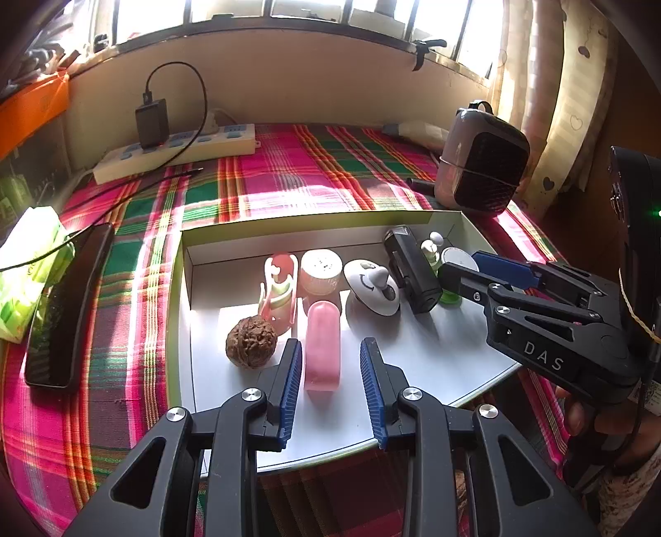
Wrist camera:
(1) Considering only the image's vertical axis, to reach the pink bar, which way does the power strip need to move? Format: JSON
Solution: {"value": "down"}
(2) Quick one: is the power strip closer to the lens than the round pink jar, or farther? Format: JSON
Solution: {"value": "farther"}
(3) i need to know: does the pink bar go farther from the camera or closer to the camera when it's moved to the power strip? Format: JSON
Solution: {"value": "farther"}
(4) If the robot picked up the power strip and set it down at the white dome toy, would the object move farther from the camera or closer to the camera? Format: JSON
Solution: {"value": "closer"}
(5) How should the shallow white box at x=198, y=252 be displaced, using the camera's left/right, up/down and forward/back directions, so that it sits where the pink bar at x=322, y=347 is? (Unit: centimetres) Use signs: + is left and down and forward. Format: JSON
Solution: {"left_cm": -9.0, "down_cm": 5.4, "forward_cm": -3.9}
(6) If the power strip were picked up and set down at the round pink jar, which way would it have moved across the image: left or right? Format: JSON
Solution: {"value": "right"}
(7) Which is it in the photo: is the round pink jar up or down from the power strip? Format: JSON
Solution: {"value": "down"}
